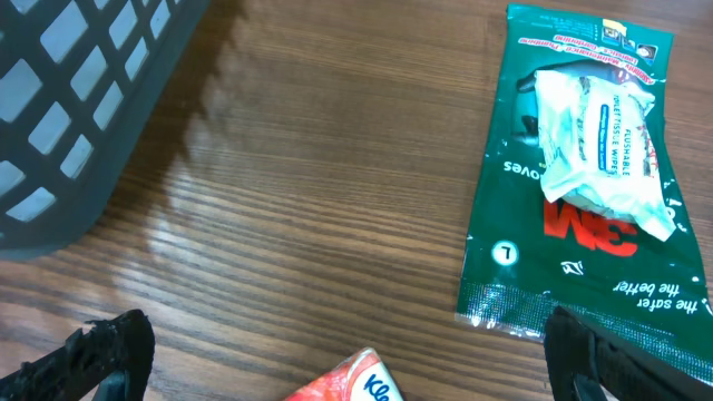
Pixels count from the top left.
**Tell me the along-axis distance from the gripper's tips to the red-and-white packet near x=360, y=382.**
roughly 0.042 m

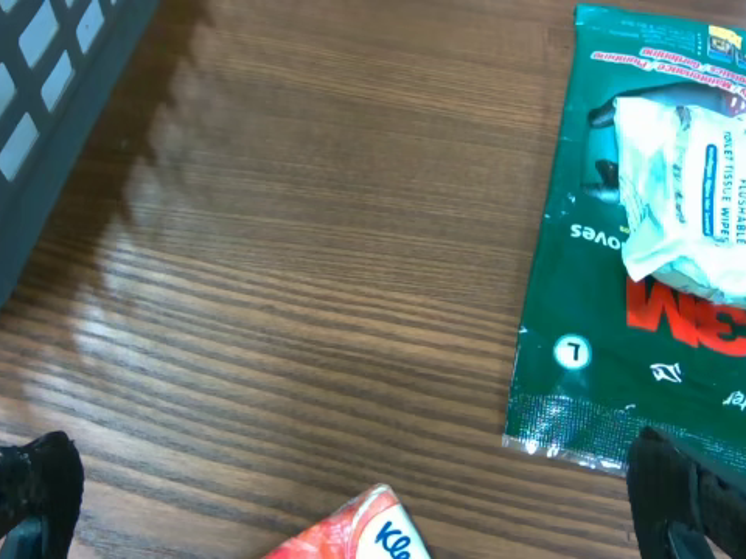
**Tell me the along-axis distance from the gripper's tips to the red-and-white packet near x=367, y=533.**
roughly 0.046 m

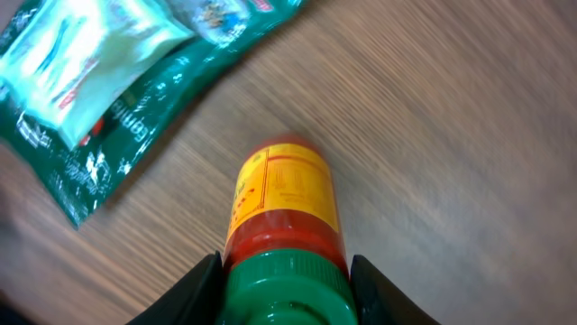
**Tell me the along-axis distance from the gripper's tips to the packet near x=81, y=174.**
roughly 0.134 m

